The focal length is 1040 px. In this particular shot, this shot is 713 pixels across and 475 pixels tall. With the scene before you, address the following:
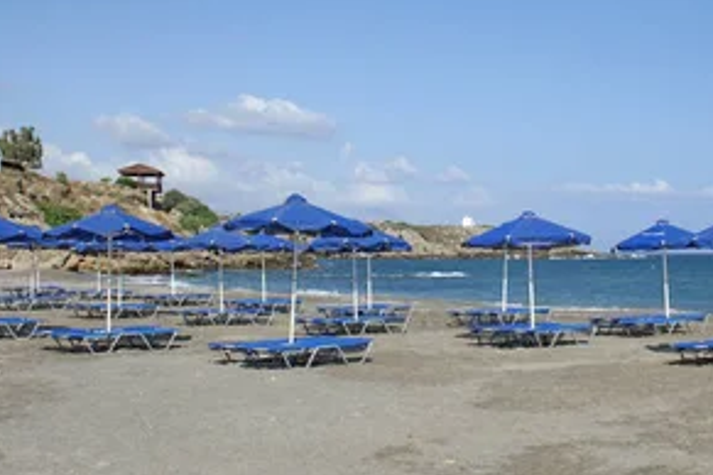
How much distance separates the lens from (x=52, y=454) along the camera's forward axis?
32.1 ft

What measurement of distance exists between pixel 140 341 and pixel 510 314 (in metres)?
8.33

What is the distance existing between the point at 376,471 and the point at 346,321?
14.3 metres

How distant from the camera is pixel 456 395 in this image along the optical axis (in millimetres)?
13126

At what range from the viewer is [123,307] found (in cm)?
2995

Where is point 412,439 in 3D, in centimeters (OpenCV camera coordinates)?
(56, 195, 1012)

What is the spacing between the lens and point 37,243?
963 inches

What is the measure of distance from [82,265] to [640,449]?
60823 millimetres

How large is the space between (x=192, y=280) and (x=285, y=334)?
44254mm

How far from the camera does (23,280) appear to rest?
5162 centimetres

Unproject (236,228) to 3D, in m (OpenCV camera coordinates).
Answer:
(-1.94, -0.15, 17.27)

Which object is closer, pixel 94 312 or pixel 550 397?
pixel 550 397

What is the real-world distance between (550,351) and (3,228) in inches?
489

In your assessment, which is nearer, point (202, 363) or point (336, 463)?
point (336, 463)

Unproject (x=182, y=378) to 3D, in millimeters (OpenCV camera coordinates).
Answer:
(-2467, 2014, 15289)

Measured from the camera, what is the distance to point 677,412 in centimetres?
1125

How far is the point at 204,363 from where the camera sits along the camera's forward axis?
56.4 ft

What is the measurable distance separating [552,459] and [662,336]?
12.8 metres

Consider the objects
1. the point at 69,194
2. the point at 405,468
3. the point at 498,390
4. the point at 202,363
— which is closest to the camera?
the point at 405,468

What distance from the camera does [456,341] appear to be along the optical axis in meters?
20.8

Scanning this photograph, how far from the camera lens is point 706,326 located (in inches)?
948

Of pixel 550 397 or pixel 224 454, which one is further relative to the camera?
pixel 550 397

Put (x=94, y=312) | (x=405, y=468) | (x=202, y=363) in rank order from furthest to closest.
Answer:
(x=94, y=312) > (x=202, y=363) > (x=405, y=468)
